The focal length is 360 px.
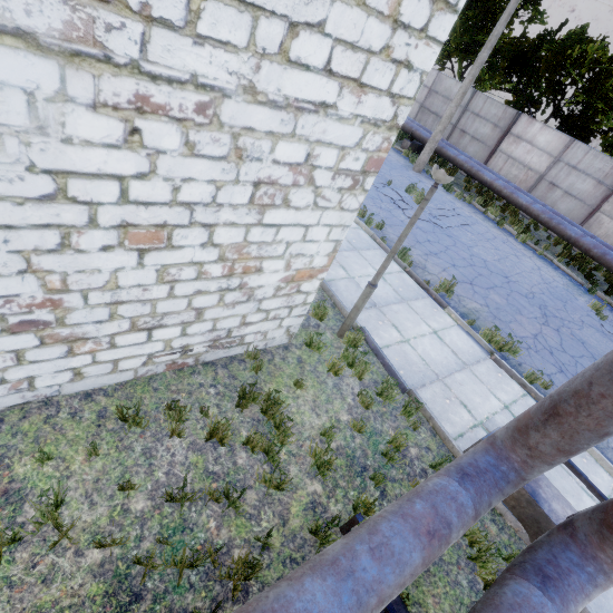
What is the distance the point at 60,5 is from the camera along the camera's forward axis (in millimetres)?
1968

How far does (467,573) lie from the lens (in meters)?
4.47

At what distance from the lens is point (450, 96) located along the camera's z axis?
68.7ft

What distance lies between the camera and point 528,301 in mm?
11271

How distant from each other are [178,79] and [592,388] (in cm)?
435

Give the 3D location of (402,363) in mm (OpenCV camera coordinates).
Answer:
(1842, 1113, 6937)

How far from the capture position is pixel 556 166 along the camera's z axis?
1760 centimetres

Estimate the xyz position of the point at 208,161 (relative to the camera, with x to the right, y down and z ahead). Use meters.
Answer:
(-0.85, -1.26, 3.08)

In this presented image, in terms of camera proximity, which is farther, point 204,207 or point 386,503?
point 386,503

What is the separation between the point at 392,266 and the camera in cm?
970

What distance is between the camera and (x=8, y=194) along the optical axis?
8.05ft

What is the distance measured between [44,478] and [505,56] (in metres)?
27.1

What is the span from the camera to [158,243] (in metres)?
3.40

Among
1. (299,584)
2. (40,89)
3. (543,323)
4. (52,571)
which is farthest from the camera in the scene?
(543,323)

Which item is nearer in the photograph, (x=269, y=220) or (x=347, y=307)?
(x=269, y=220)

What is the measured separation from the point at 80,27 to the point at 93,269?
1.85 meters

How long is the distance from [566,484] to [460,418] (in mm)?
1984

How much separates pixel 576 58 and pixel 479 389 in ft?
69.4

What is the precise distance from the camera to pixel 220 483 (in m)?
3.81

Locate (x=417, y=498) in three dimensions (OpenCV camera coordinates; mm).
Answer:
(1098, 1919, 3577)

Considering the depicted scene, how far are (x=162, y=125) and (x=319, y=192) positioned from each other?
1840mm

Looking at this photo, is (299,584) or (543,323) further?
(543,323)

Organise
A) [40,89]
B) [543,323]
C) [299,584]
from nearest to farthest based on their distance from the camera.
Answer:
1. [40,89]
2. [299,584]
3. [543,323]
